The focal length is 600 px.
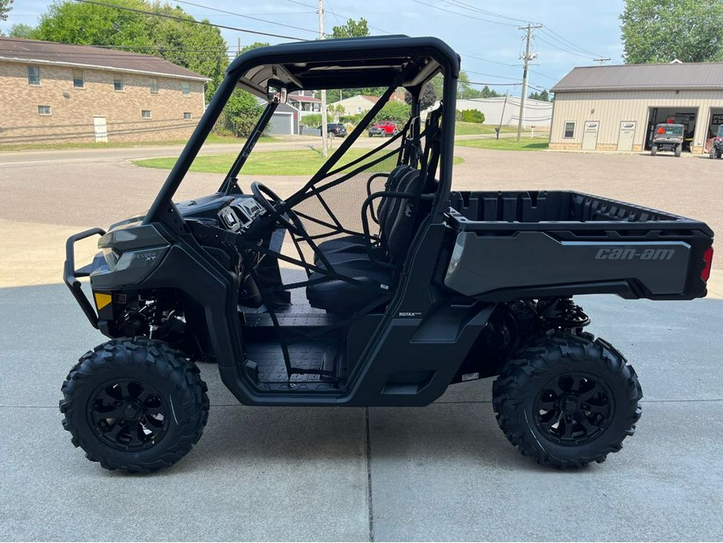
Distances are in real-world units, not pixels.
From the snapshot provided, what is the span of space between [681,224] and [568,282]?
1.92 ft

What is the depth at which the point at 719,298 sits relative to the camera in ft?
20.4

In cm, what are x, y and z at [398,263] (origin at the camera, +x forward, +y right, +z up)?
(311, 19, 4)

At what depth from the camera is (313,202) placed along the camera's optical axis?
349 centimetres

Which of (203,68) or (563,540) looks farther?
(203,68)

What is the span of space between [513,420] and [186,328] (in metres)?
1.78

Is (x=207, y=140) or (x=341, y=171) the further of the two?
(x=341, y=171)

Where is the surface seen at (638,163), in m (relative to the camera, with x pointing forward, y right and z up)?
(26.83, 12.33, 4.81)

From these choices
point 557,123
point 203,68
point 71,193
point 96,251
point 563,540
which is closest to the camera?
point 563,540

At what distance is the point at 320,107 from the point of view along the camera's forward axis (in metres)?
23.3

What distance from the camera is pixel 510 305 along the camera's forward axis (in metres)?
3.54

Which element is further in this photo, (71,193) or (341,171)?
(71,193)

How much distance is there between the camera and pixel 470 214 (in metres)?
4.57

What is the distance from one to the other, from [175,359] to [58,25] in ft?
187

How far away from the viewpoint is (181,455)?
9.84 feet

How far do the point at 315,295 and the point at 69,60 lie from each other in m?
37.9

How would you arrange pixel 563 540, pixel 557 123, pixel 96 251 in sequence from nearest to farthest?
pixel 563 540
pixel 96 251
pixel 557 123

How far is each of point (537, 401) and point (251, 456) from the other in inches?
59.4

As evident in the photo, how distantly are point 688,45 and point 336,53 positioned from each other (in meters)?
58.9

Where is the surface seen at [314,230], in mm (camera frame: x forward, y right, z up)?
(3627, -283, 249)

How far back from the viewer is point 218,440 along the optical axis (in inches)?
132

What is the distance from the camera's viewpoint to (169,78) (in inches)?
1569

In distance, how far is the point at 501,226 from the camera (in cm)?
278
